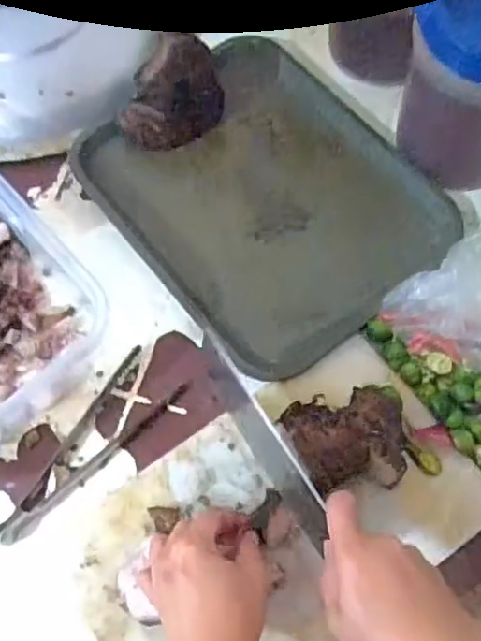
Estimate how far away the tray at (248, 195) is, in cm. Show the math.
Edges: (112, 120), (317, 362)
Physical size ≈ 31.3 cm
Size in the image = √((317 - 112)² + (362 - 120)²) = 317 px
Focal length ≈ 630 px
Depth = focal length · physical size / size in the image = 630 · 31.3 / 317 = 62.2 cm
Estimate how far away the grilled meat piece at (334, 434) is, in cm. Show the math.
Edges: (277, 422), (403, 422)
Physical size ≈ 10.1 cm
Size in the image = 403 - 277 = 126 px
Depth = focal length · physical size / size in the image = 630 · 10.1 / 126 = 50.5 cm
